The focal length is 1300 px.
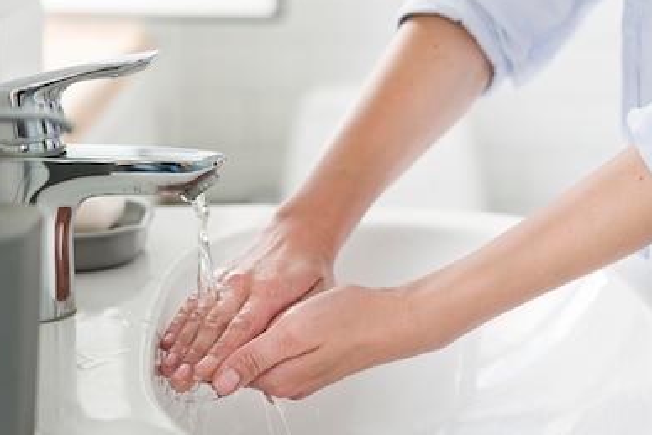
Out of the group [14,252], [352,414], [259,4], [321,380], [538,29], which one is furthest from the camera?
[259,4]

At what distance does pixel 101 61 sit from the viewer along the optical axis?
70 centimetres

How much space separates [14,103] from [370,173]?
0.32 metres

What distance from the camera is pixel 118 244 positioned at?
0.88 m

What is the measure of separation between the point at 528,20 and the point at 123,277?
407 mm

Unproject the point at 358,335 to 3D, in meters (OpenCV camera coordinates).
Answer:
(0.02, 0.07, 0.75)

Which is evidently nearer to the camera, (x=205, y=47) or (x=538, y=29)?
(x=538, y=29)

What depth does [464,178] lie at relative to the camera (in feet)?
7.29

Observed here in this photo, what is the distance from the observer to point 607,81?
2.45 m

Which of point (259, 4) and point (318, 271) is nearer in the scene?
point (318, 271)

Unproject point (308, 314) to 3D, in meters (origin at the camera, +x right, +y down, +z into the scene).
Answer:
(-0.01, 0.06, 0.76)

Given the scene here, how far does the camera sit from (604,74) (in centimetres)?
245

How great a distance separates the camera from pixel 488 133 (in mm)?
2478

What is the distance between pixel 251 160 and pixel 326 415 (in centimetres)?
165

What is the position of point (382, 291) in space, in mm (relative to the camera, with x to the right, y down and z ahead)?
(34, 44, 775)

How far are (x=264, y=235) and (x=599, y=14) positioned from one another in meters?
1.64

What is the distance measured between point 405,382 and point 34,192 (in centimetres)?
33

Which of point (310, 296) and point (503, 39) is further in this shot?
point (503, 39)

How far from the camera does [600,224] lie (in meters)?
0.75

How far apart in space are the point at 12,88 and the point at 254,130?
1.80 meters

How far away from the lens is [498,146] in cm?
249

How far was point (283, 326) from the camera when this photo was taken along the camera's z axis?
29.5 inches

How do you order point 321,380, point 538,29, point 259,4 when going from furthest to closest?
point 259,4 → point 538,29 → point 321,380
